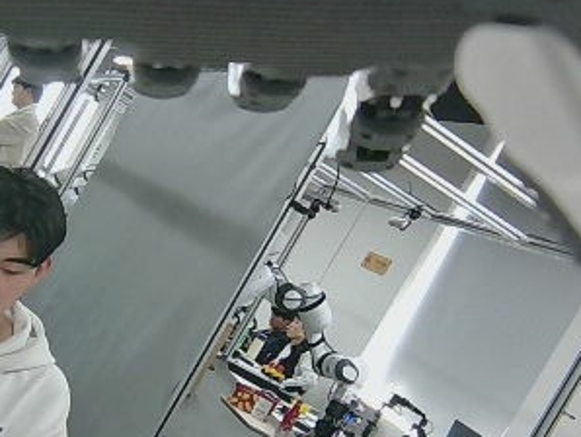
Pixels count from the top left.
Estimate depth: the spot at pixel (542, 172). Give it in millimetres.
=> 110 millimetres
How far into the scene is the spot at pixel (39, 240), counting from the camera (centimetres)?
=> 138.7 centimetres
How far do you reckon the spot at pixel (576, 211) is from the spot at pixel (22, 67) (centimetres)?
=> 9.1 centimetres
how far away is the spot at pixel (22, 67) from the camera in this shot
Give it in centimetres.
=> 15.0 centimetres
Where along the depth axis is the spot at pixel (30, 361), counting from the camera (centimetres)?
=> 146.2 centimetres
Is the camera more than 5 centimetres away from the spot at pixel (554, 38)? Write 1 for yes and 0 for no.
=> 1
